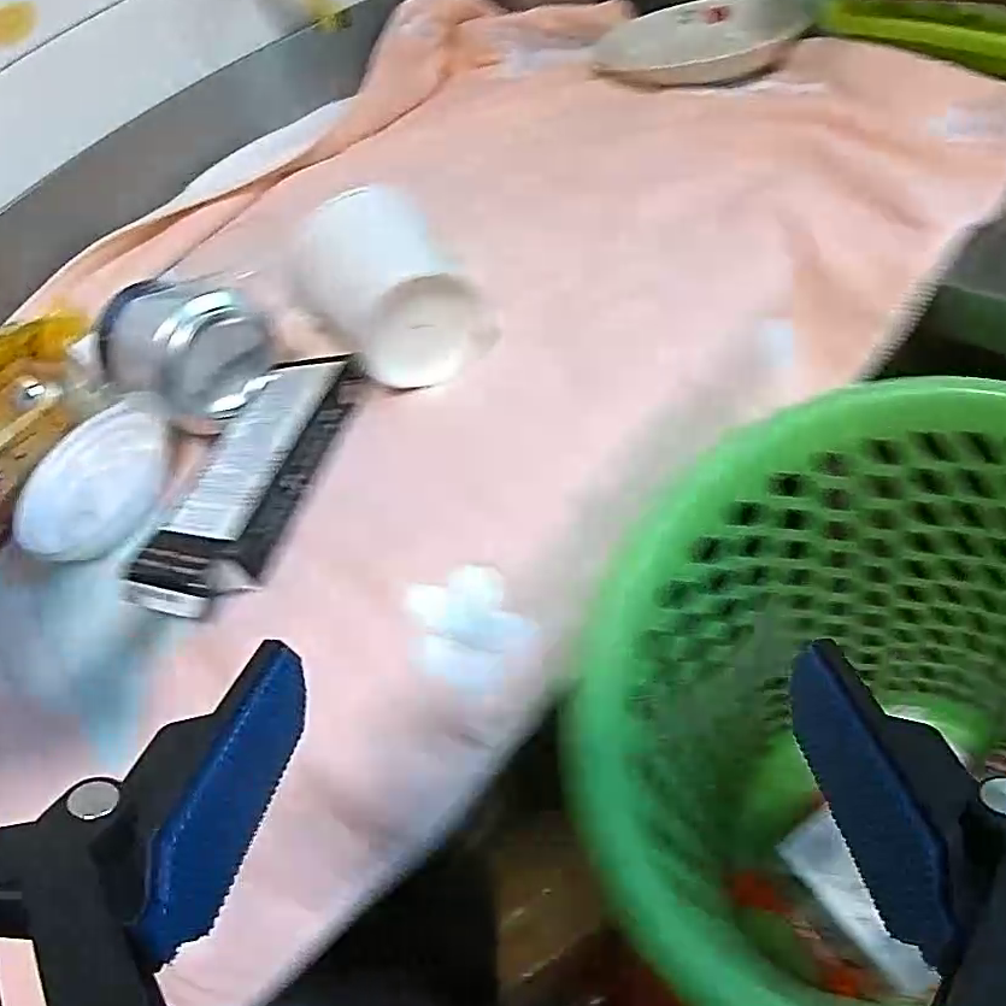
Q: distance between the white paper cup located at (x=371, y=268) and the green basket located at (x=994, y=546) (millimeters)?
308 millimeters
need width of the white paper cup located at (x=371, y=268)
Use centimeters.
5.2 centimeters
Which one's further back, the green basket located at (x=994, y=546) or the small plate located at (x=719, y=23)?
the small plate
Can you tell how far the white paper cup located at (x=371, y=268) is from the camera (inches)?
11.1 inches
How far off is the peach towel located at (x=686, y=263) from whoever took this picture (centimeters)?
32.0 centimeters
